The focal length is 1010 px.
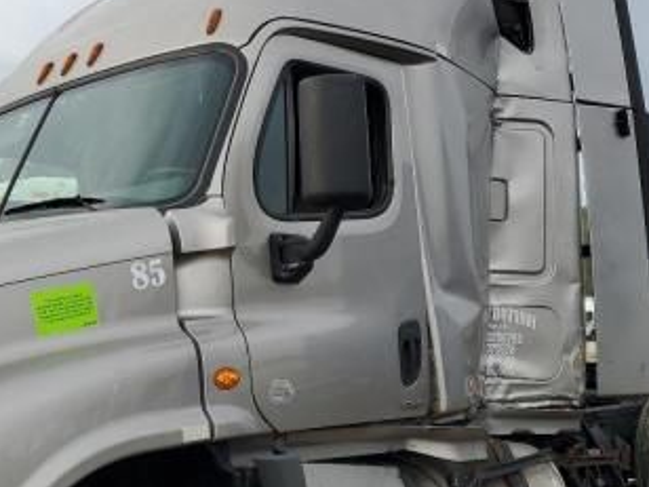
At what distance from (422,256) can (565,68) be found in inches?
81.6

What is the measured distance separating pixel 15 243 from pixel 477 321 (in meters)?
2.30

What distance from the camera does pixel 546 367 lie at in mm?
5350

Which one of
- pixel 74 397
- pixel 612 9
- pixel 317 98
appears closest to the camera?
pixel 74 397

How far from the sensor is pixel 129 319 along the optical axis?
3.17 meters

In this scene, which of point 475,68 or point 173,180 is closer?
point 173,180

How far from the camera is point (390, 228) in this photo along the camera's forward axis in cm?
410

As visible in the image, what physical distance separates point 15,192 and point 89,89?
521mm

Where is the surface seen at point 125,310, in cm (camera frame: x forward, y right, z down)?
(317, -63, 21)

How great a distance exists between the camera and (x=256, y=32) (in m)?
3.82

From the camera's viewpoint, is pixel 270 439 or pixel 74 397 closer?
pixel 74 397

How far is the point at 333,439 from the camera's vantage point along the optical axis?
3.77 m

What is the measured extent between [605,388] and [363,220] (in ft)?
9.25

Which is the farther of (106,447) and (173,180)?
(173,180)

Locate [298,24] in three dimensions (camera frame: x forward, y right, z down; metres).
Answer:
(3.96, -0.10, -0.86)

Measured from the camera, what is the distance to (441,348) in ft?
13.9

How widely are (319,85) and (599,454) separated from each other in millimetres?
3340

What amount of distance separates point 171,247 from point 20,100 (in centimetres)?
150

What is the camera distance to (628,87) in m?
6.23

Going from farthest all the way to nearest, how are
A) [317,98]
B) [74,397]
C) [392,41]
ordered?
1. [392,41]
2. [317,98]
3. [74,397]

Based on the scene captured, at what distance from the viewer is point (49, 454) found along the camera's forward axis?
8.99 ft

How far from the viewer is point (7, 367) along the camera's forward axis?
9.31 feet

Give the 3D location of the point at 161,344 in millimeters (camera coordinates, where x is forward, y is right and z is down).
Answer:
(3165, -516, 319)
